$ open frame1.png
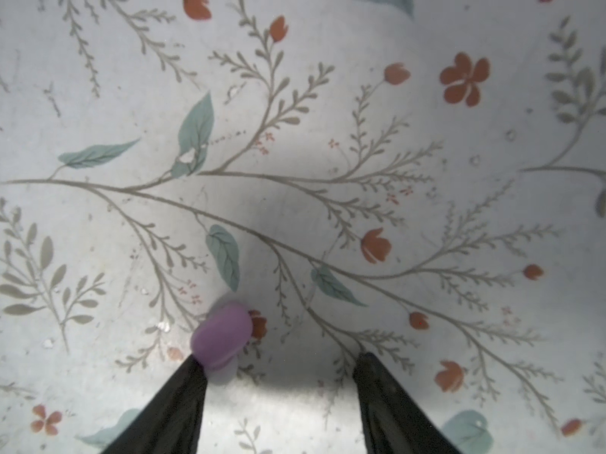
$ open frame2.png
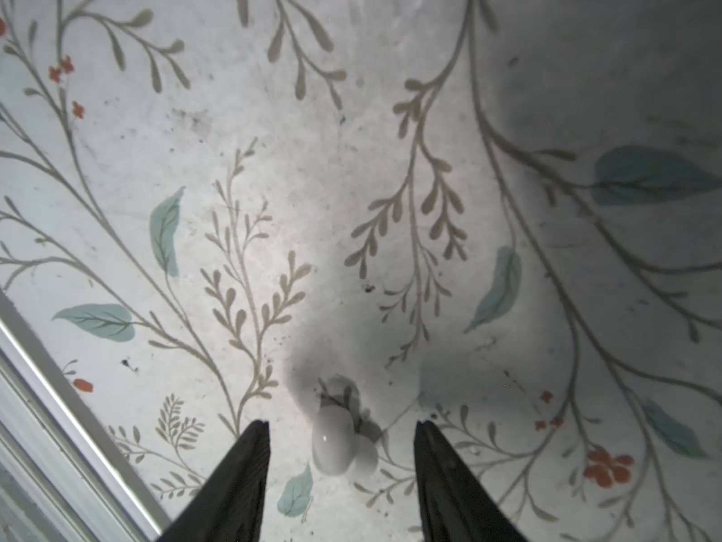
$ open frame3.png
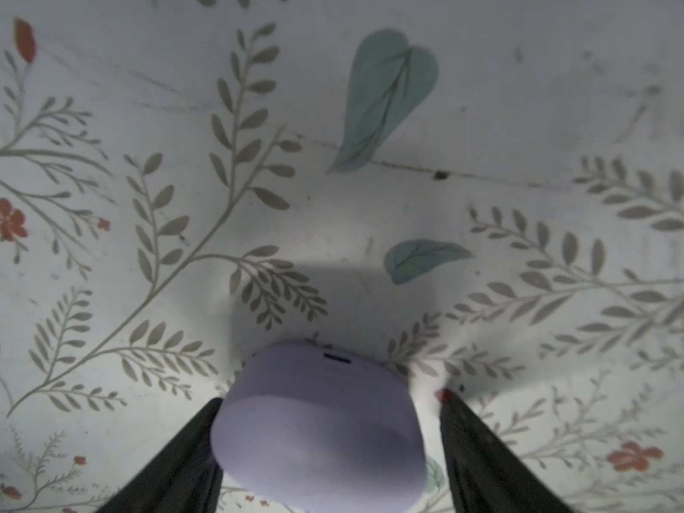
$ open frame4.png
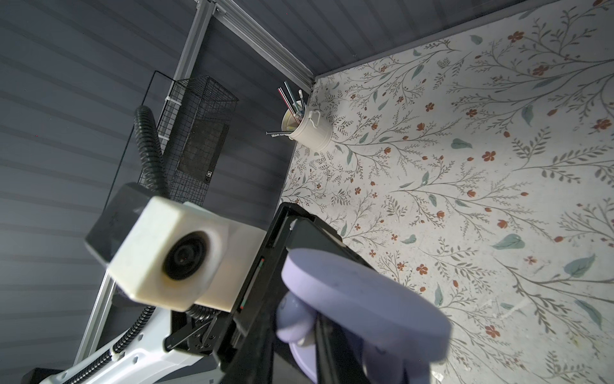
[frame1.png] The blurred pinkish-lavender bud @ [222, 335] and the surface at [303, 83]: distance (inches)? 3.3
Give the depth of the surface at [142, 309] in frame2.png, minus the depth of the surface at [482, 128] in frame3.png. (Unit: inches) 1.5
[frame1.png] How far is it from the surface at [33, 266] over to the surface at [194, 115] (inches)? 3.1
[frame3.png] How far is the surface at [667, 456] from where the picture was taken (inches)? 3.8
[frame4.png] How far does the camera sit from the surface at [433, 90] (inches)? 17.1
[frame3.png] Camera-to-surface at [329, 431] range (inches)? 2.9
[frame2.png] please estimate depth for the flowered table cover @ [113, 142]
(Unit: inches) 3.5
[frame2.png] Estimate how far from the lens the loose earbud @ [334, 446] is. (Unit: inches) 4.0
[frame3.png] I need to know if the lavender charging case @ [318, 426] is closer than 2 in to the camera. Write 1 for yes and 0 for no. 0
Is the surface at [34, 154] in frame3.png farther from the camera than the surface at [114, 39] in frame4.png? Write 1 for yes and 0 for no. 0
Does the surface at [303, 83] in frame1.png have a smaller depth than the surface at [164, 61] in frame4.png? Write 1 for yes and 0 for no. 1
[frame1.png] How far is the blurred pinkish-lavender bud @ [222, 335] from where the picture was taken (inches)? 3.3
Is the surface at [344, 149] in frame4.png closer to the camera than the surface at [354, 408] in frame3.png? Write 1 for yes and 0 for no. 0
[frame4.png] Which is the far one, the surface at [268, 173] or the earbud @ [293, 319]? surface at [268, 173]
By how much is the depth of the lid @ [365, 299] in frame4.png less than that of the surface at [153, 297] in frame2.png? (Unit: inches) 1.5
